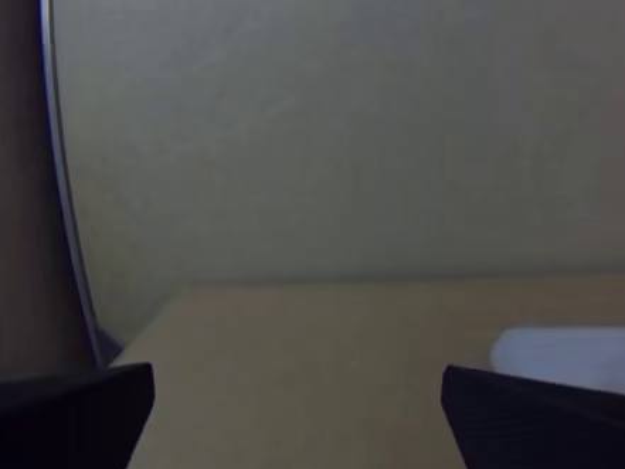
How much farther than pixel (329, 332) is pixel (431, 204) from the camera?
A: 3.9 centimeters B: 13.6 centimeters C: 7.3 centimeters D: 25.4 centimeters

B

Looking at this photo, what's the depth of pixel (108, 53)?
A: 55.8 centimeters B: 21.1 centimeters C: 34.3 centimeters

A

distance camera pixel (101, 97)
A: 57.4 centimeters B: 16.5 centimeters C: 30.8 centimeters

A

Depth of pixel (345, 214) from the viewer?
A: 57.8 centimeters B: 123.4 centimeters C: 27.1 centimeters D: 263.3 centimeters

A

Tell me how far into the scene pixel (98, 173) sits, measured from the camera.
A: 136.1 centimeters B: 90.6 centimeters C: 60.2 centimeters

C

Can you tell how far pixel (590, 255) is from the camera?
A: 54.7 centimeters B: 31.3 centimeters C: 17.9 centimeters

A

